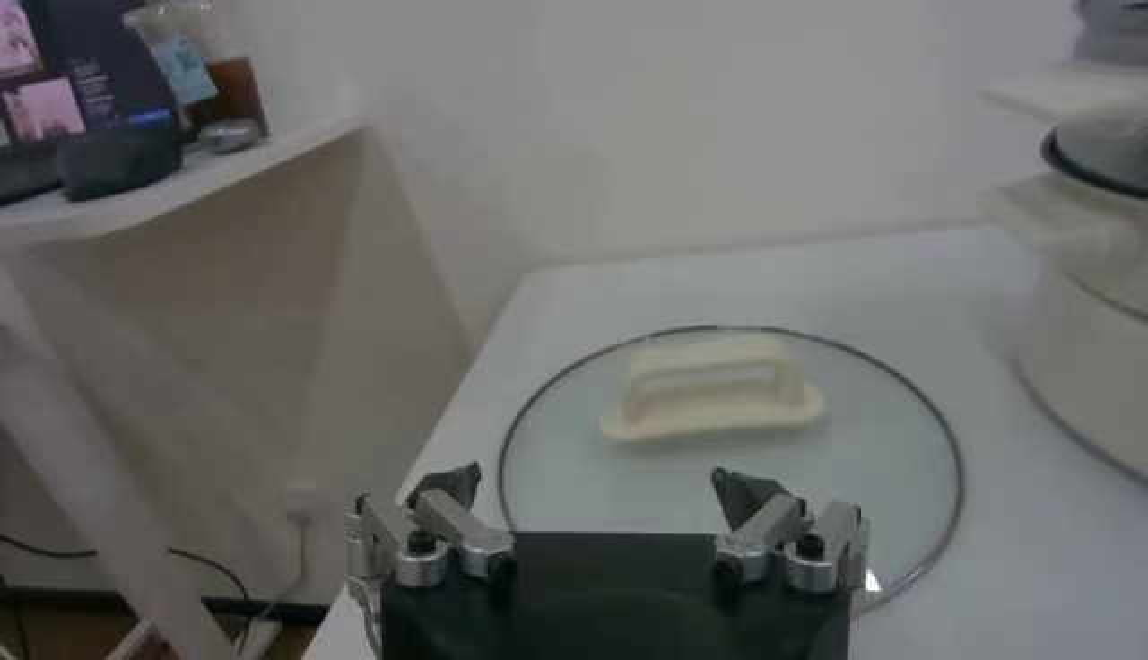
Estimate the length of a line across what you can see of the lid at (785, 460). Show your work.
Physical span ≈ 28.8 cm
Endpoints: (530, 401), (962, 501)
Span in the image = √((962 − 530)² + (501 − 401)²) = 443 px
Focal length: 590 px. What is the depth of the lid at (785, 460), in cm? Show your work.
Distance = focal length × physical span ÷ span in the image = 590 × 28.8 ÷ 443 = 38.4 cm
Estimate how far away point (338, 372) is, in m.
0.849
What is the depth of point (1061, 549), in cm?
27.9
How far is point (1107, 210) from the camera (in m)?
0.271
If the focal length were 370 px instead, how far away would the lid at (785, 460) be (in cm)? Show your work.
Distance = focal length × physical span ÷ span in the image = 370 × 28.8 ÷ 443 = 24.1 cm
